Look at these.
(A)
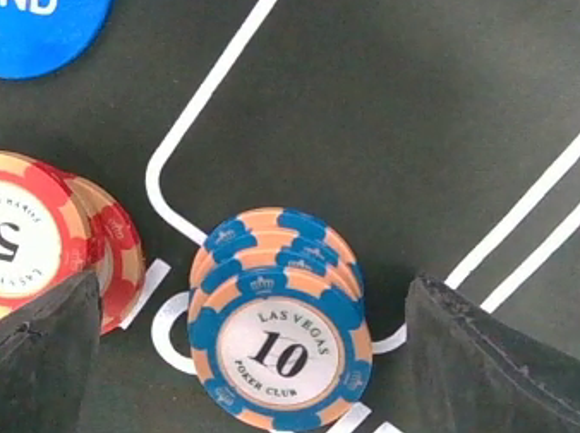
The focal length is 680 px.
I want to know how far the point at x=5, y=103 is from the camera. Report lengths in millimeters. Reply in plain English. Maybe 150 millimeters.
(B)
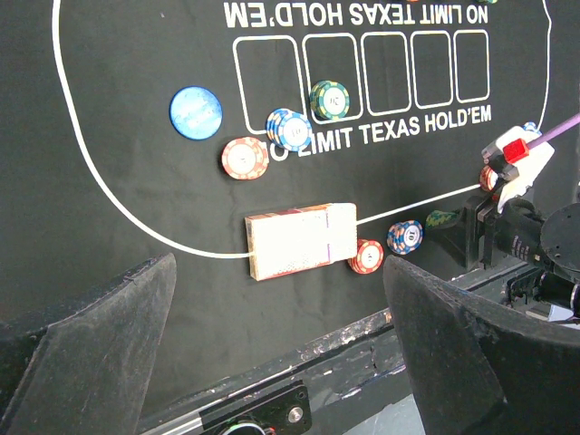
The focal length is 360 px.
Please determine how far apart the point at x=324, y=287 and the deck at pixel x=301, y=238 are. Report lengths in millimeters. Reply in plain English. Looks like 86 millimeters.
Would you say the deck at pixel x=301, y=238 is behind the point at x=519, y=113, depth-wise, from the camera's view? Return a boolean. False
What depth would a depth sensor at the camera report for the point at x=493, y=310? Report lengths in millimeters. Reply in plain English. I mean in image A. The camera is 153 millimeters from the point at x=493, y=310.
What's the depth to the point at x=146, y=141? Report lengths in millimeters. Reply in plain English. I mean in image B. Approximately 322 millimeters.
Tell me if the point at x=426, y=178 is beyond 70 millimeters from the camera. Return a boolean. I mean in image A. True
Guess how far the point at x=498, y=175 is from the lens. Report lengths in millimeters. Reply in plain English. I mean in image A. About 144 millimeters from the camera.
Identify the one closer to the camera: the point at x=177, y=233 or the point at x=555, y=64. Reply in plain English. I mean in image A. the point at x=555, y=64
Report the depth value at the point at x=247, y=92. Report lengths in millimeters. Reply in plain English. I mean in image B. Maybe 357 millimeters.
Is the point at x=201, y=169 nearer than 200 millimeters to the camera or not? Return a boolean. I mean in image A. True
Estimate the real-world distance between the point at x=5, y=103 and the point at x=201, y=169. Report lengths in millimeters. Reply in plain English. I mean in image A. It's about 48 millimeters.
